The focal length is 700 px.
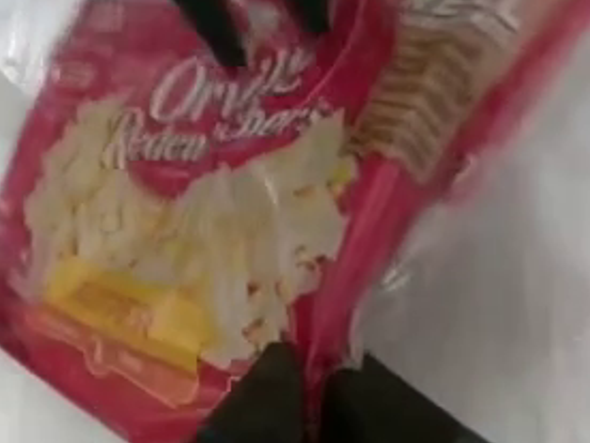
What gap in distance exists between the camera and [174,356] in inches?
5.33

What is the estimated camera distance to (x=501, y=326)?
13.2cm

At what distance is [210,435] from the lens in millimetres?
71

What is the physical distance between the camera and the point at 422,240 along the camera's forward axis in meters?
0.147

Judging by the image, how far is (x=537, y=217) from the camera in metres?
0.140

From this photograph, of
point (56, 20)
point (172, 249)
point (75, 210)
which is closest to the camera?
point (172, 249)

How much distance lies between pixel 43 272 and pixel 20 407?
0.114 ft

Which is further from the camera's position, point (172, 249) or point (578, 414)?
point (172, 249)

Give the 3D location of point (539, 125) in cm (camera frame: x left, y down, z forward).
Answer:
(-5.0, -2.0, 14.9)

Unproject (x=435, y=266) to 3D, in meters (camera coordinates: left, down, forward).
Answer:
(-0.028, 0.009, 0.143)

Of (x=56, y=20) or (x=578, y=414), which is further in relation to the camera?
(x=56, y=20)

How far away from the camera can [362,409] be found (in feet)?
0.263

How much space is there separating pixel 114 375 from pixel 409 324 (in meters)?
0.062

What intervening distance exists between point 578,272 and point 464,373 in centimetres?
2.8

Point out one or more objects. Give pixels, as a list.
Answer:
- bag (274, 324)

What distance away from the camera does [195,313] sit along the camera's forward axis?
136 mm

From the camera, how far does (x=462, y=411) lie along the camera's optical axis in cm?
12.8
